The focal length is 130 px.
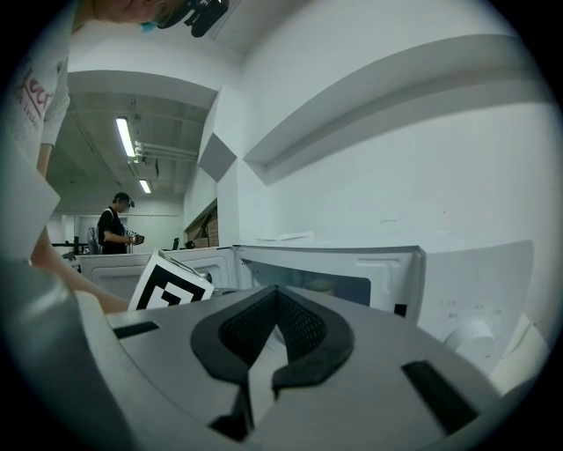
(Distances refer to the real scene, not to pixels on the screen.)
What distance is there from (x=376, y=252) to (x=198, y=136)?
3.26 meters

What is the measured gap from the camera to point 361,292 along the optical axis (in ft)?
1.06

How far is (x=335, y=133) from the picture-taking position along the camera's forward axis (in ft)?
1.50

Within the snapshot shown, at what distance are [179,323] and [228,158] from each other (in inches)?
33.62

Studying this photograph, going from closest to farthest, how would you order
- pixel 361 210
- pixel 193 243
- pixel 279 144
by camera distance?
1. pixel 361 210
2. pixel 279 144
3. pixel 193 243

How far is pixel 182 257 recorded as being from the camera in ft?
0.76

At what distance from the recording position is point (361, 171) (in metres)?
0.40

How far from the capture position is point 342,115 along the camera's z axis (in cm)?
42.4

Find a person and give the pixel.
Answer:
(113, 232)

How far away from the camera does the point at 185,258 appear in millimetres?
236

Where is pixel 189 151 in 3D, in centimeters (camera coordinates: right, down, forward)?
(-195.9, -152.5, 231.3)

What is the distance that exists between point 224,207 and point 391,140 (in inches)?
35.55

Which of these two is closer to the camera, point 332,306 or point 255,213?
point 332,306

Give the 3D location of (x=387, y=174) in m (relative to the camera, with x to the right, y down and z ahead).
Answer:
(0.338, -0.151, 0.343)

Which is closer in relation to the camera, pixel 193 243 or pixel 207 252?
pixel 207 252

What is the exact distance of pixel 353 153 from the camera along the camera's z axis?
41.9 centimetres

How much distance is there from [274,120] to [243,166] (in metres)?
0.31

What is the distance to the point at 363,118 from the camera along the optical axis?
36.8 cm
